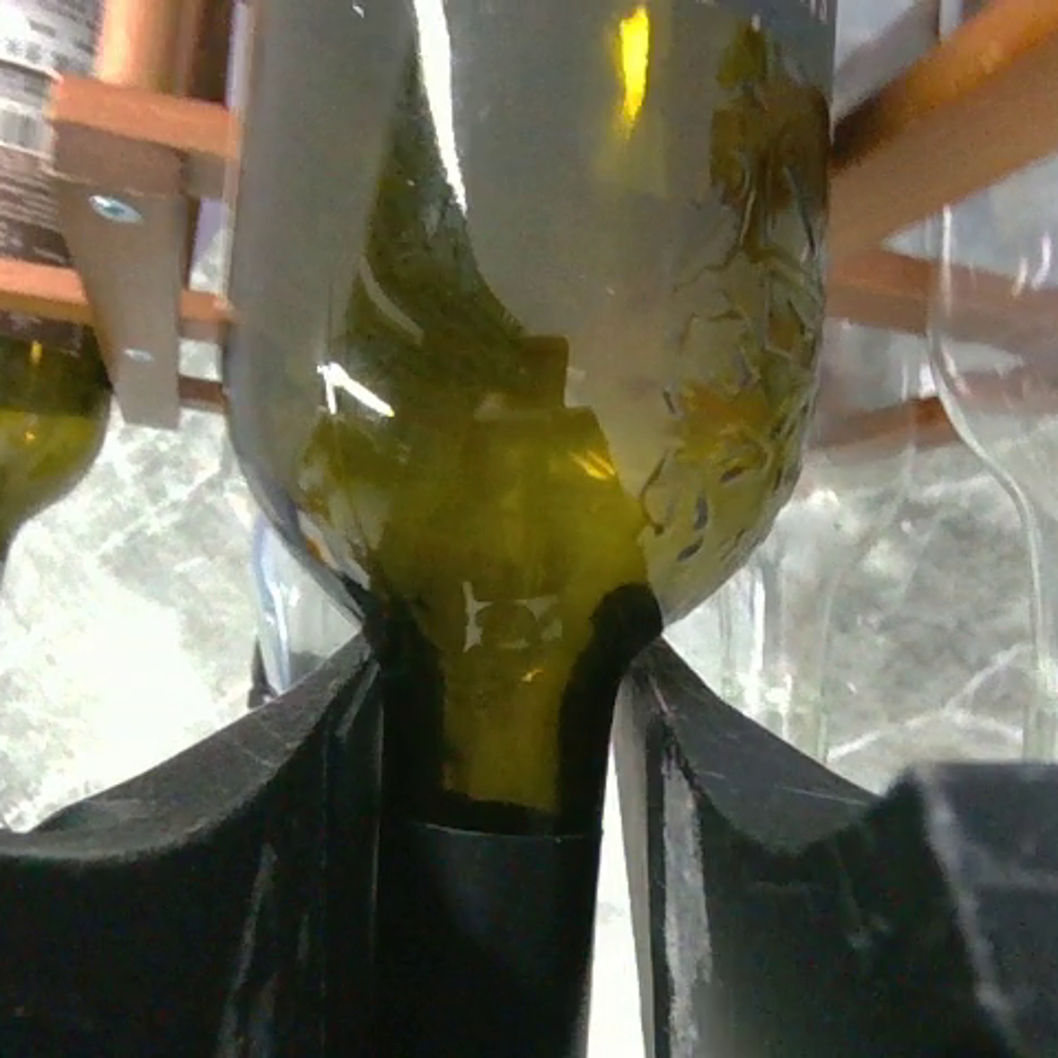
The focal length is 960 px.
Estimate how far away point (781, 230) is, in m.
0.106
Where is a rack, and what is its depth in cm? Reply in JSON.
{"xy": [1045, 67], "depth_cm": 10.2}
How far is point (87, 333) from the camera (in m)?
0.285
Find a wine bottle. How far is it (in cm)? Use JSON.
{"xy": [525, 247], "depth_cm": 9.8}
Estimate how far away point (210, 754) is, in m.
0.092
